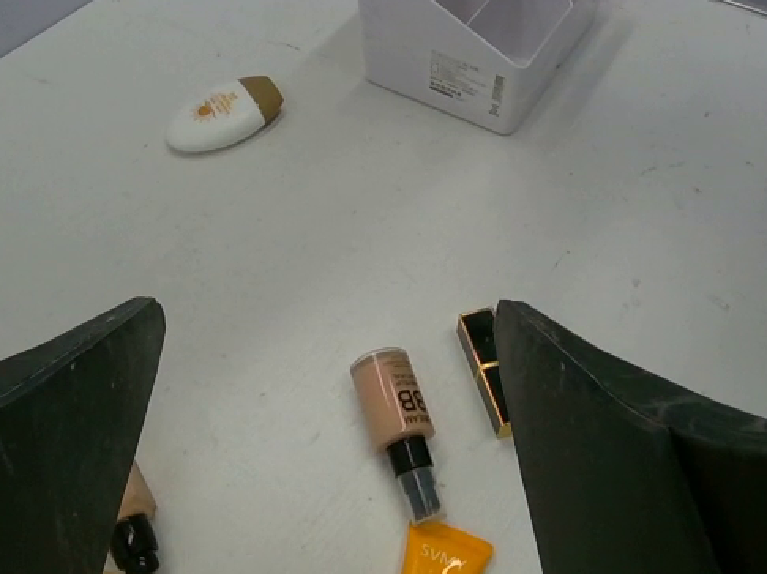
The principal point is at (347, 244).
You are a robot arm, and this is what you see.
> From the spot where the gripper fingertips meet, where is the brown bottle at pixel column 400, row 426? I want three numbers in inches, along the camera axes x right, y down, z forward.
1.3, 3.3, 7.4
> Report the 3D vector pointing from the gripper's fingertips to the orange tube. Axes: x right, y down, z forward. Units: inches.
2.2, 5.8, 6.6
